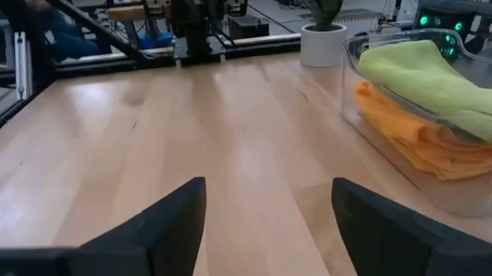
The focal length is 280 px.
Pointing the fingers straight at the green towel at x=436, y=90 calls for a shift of 6.7in right and 0.6in up.
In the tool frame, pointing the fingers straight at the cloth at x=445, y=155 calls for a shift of 7.5in right and 2.0in down.
